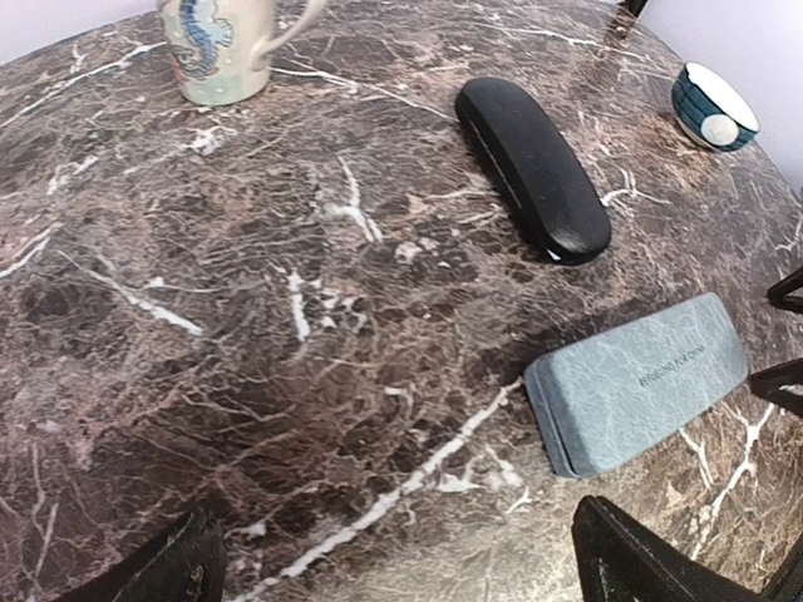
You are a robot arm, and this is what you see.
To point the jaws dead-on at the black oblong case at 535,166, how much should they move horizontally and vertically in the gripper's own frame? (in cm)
Right 8.7 cm and up 6.3 cm.

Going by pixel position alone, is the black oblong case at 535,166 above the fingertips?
Yes.

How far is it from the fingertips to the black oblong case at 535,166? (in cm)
About 22.8 cm.

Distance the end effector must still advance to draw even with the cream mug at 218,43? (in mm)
About 213 mm.

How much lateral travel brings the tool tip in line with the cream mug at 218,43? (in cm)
Left 11.5 cm.

